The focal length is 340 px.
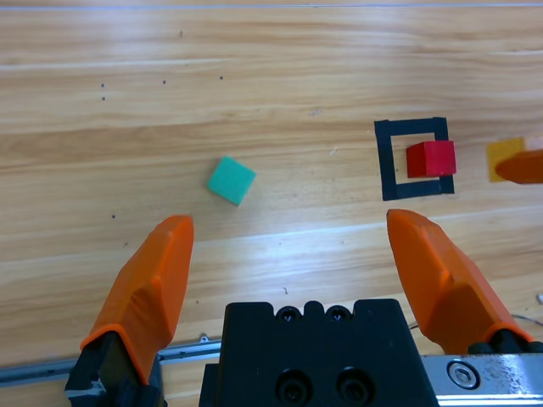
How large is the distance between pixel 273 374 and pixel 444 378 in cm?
3.7

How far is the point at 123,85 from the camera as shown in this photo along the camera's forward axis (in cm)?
38.6

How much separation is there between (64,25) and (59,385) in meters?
0.405

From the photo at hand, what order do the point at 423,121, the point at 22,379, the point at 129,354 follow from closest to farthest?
the point at 129,354
the point at 22,379
the point at 423,121

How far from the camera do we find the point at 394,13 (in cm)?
43.8

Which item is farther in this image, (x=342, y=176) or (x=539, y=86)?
(x=539, y=86)

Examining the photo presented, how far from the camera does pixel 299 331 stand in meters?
0.079

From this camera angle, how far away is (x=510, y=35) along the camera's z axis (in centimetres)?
46.0

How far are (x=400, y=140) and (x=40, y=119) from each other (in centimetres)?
43.1

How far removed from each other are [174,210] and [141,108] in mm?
126

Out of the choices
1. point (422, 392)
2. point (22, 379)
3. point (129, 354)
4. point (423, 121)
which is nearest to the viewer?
point (422, 392)

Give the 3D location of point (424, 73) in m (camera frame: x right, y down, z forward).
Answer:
(0.204, -0.177, 0.440)

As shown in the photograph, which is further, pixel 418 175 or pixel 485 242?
pixel 485 242

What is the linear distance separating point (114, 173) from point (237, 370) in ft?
1.187

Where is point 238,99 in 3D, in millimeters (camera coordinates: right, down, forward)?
(-39, -129, 404)

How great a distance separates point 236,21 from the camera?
40.8 centimetres

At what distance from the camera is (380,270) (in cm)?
41.8

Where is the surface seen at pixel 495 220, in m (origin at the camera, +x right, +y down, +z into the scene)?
(0.302, 0.020, 0.444)

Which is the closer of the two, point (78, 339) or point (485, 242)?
point (78, 339)

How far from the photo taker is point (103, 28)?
0.387 meters

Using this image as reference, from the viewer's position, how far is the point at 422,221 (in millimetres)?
126

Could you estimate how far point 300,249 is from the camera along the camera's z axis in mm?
405

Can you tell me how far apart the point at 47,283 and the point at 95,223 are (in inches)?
3.26
